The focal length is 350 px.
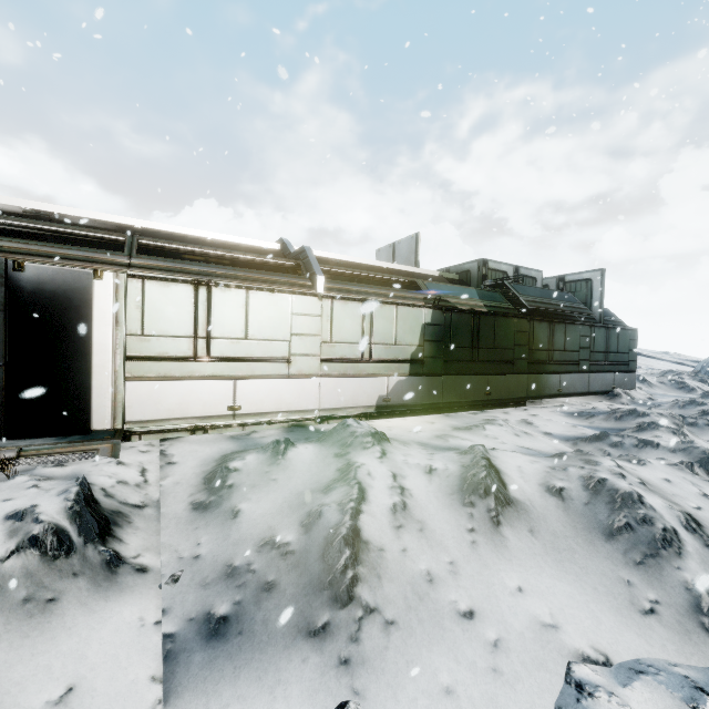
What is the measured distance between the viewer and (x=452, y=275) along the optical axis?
13836 millimetres

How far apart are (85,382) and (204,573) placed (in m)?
4.19

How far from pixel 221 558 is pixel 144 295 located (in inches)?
181

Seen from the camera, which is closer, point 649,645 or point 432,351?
point 649,645

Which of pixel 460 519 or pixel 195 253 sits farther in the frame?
pixel 195 253

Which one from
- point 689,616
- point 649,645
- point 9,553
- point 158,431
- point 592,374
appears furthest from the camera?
point 592,374

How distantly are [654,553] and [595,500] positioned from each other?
80 cm

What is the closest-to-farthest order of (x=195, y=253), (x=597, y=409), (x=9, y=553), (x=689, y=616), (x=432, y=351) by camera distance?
(x=9, y=553), (x=689, y=616), (x=195, y=253), (x=432, y=351), (x=597, y=409)

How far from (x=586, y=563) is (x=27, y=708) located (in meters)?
4.92

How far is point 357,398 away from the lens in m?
8.29

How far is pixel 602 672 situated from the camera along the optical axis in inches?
110

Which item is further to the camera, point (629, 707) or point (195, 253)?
point (195, 253)

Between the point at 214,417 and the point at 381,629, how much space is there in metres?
4.93

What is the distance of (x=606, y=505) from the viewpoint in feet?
15.0

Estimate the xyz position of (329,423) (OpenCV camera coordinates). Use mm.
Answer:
(-560, 1555, 7961)

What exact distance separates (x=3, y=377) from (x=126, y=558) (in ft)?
12.8

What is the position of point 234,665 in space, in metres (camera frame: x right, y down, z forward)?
(-0.92, 2.37, 2.71)

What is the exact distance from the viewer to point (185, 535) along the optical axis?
402 centimetres

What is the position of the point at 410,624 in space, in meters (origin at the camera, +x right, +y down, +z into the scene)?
(0.47, 2.28, 3.00)

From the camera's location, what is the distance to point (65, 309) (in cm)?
575

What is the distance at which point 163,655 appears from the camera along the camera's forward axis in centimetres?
277

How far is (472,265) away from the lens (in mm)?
13367

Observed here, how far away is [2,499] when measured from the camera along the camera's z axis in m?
3.38
